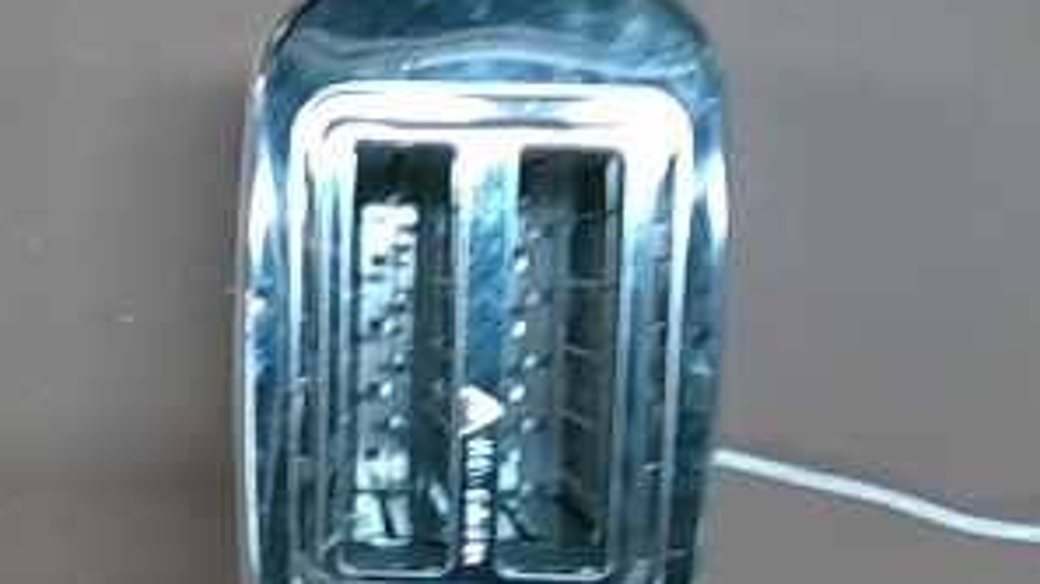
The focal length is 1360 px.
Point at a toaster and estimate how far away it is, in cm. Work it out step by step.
Location: (477, 438)
Opposite edges: (239, 336), (715, 354)
Size in pixels = sqrt((715 - 239)^2 + (354 - 336)^2) = 476 px
Actual size ≈ 15.4 cm
Depth = focal length * actual size / size in pixels = 1360 * 15.4 / 476 = 44.0 cm
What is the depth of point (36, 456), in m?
0.61
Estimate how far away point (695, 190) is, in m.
0.43
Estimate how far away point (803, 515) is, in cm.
62.0
